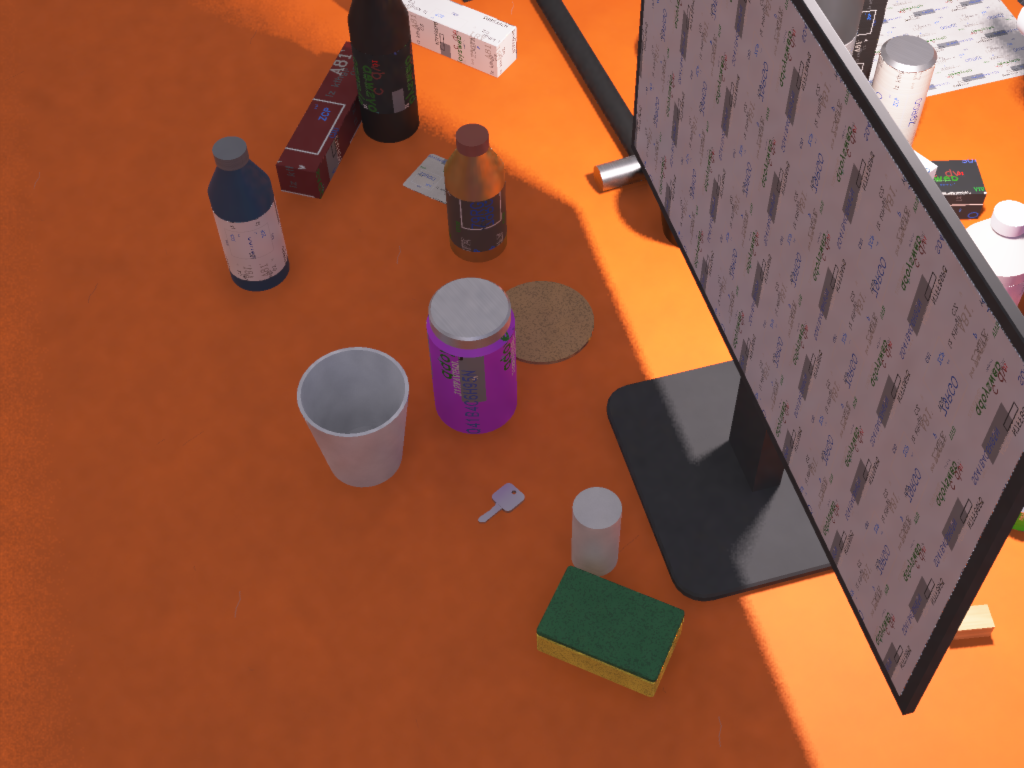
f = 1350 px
**the bottle at (247, 218) vs the box at (463, 34), which is further away**
The box

**How far do you reckon the monitor at (819, 339) is from the cup at (353, 407)?**
44.7 cm

**Next: the surface at (128, 684) or the monitor at (819, 339), which is closer to the camera?**
The monitor at (819, 339)

**The cup at (353, 407) and the surface at (614, 183): which is further from the camera?**
The surface at (614, 183)

